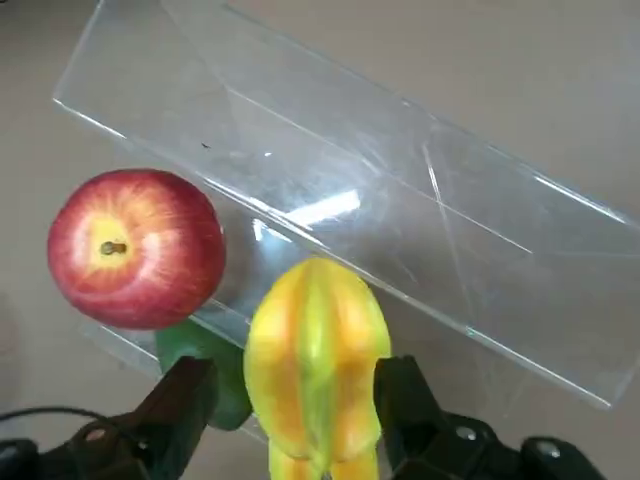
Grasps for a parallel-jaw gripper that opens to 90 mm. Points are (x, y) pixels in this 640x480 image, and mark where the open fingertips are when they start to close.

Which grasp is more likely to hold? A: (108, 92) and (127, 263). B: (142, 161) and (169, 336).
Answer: B

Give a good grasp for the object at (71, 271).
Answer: [[143, 160], [162, 337]]

